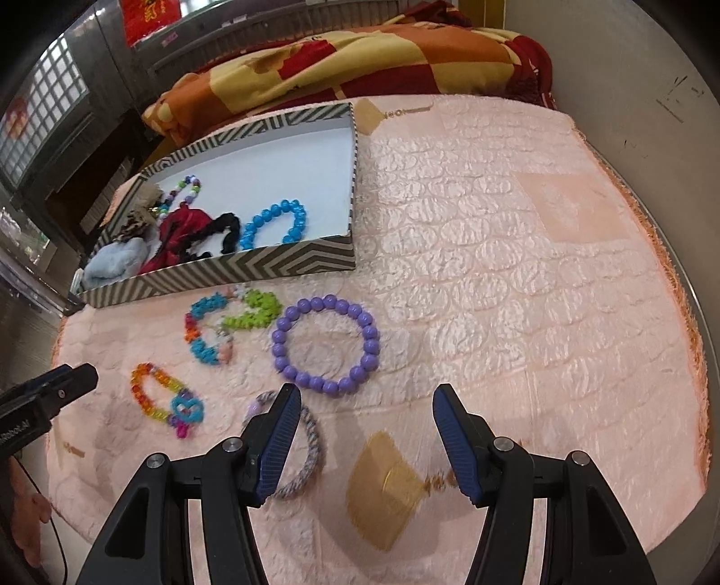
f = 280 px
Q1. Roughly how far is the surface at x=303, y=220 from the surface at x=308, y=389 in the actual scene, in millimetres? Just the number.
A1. 130

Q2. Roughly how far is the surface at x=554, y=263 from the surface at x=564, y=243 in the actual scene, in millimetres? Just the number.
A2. 31

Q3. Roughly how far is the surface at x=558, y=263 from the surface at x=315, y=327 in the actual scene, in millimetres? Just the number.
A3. 192

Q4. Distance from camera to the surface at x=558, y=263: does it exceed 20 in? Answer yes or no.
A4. No.

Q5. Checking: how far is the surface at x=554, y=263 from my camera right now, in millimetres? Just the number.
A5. 178

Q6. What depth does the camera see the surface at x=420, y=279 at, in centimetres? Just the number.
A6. 18.3

